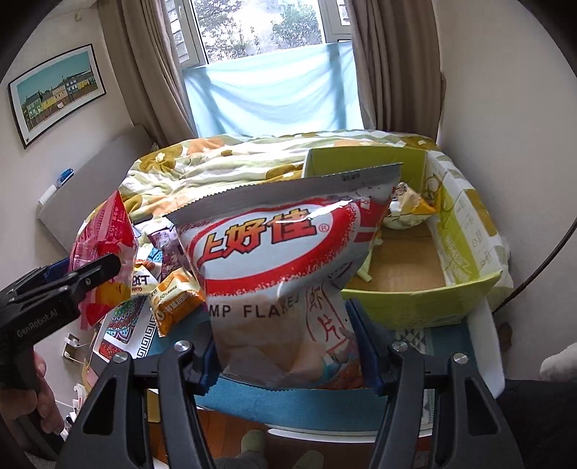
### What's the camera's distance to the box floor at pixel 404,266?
Depth: 31.3 centimeters.

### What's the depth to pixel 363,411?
Roughly 19.8 centimeters from the viewpoint.

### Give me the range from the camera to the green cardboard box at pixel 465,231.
It's 23.5 centimeters away.

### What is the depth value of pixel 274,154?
That's 100.6 centimeters.

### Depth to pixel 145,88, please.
That's 100.3 centimeters.

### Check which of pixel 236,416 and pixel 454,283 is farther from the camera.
My answer is pixel 454,283.

